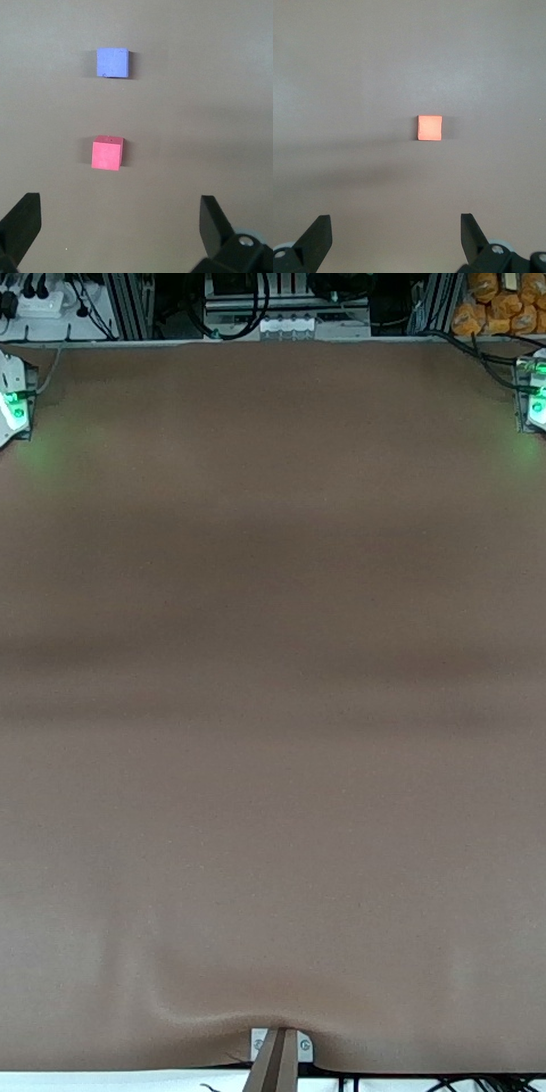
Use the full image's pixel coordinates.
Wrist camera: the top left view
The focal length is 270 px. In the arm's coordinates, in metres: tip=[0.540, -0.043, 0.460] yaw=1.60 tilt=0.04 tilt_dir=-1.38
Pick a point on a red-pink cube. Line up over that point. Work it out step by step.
Red-pink cube: pixel (106, 152)
Going straight down, the gripper lands at: (141, 116)
Gap right in the image ≈ -0.074 m
Gap up in the image ≈ -0.072 m
Image right, in the arm's axes = (cos(yaw), sin(yaw)) = (cos(1.60), sin(1.60)) = (-0.029, 1.000)
Image up, in the arm's axes = (-sin(yaw), cos(yaw)) = (-1.000, -0.029)
Move = gap right · image right + gap up · image up = -0.074 · (-0.029, 1.000) + (-0.072) · (-1.000, -0.029) = (0.074, -0.072) m
Goal = tip + move = (0.540, -0.043) + (0.074, -0.072) = (0.614, -0.115) m
Distance to move = √(0.074² + (-0.072)²) = 0.103 m
Lined up to begin with (within 0.02 m)? 0.103 ≥ 0.02, so no
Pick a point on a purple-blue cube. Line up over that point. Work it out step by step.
Purple-blue cube: pixel (114, 62)
Going straight down, the gripper lands at: (141, 116)
Gap right in the image ≈ -0.052 m
Gap up in the image ≈ 0.120 m
Image right, in the arm's axes = (cos(yaw), sin(yaw)) = (cos(1.60), sin(1.60)) = (-0.029, 1.000)
Image up, in the arm's axes = (-sin(yaw), cos(yaw)) = (-1.000, -0.029)
Move = gap right · image right + gap up · image up = -0.052 · (-0.029, 1.000) + 0.120 · (-1.000, -0.029) = (-0.118, -0.055) m
Goal = tip + move = (0.540, -0.043) + (-0.118, -0.055) = (0.422, -0.098) m
Distance to move = √((-0.118)² + (-0.055)²) = 0.130 m
Lined up to begin with (within 0.02 m)? 0.130 ≥ 0.02, so no
